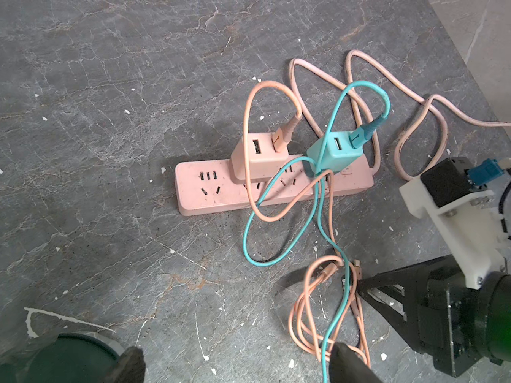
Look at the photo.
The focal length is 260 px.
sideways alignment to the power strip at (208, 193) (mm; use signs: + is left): 26
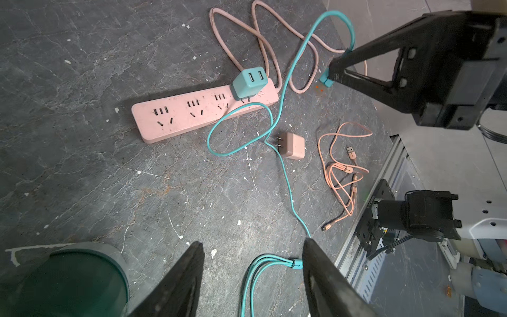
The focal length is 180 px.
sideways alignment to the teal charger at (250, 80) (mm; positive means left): 2
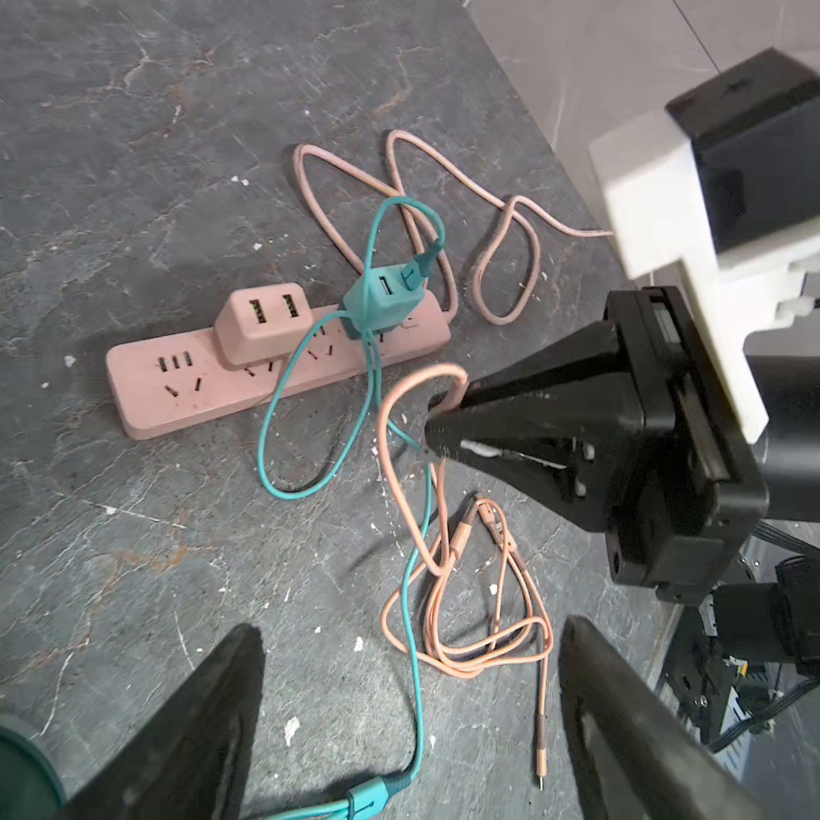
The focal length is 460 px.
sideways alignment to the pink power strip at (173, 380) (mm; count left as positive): 125
